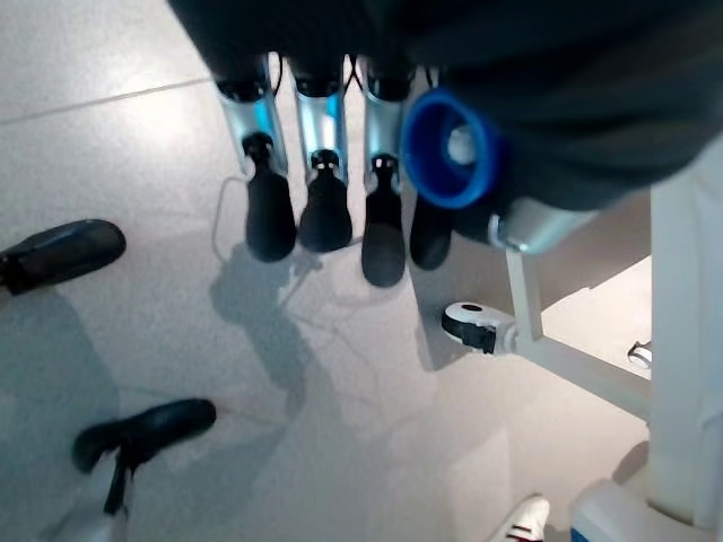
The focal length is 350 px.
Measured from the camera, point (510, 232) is 87 mm away.
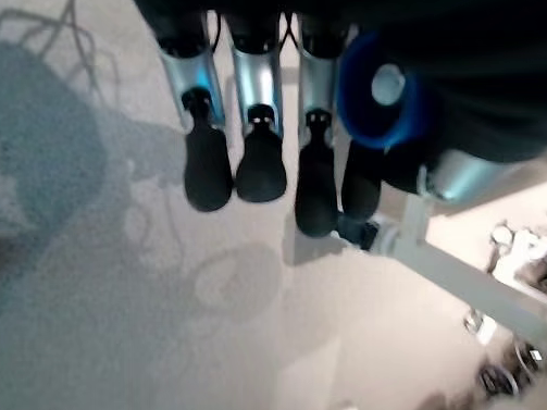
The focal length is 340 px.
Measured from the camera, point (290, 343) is 773 mm away.
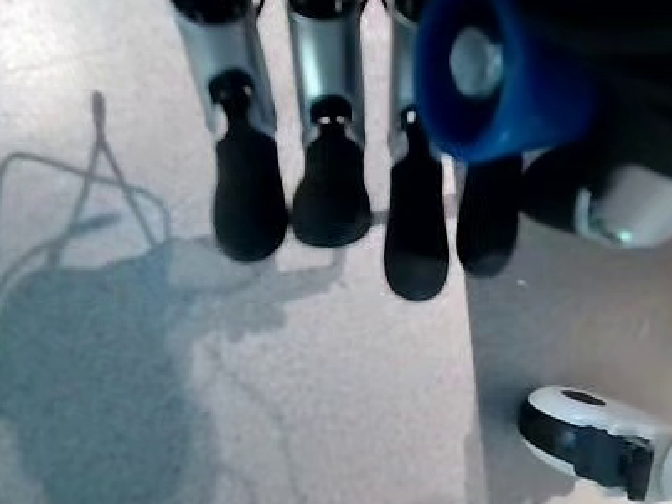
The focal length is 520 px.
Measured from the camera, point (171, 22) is 395 mm away.
